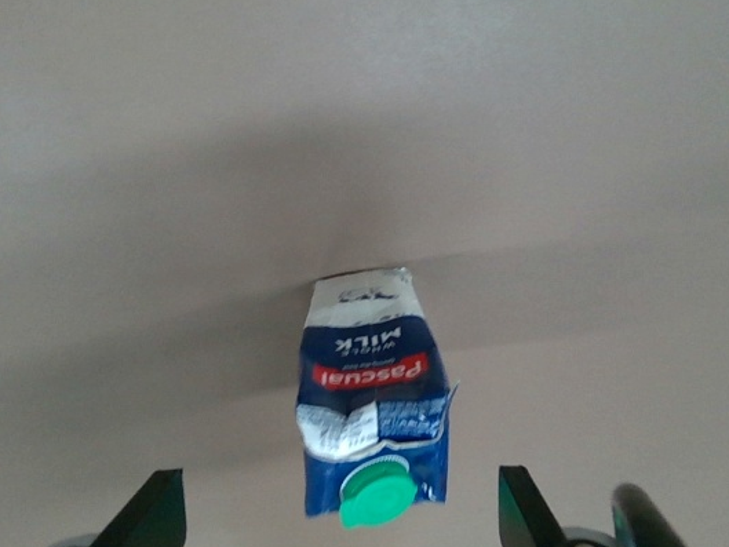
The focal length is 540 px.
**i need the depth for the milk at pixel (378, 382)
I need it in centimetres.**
Depth: 24.5 cm.

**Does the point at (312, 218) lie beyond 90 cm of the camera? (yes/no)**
no

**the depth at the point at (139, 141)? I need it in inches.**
Roughly 14.8 in from the viewpoint.

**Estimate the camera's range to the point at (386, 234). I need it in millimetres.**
402 mm or so.

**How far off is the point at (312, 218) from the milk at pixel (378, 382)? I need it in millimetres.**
Just about 183 mm.

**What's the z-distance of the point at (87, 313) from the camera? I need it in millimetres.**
About 421 mm.

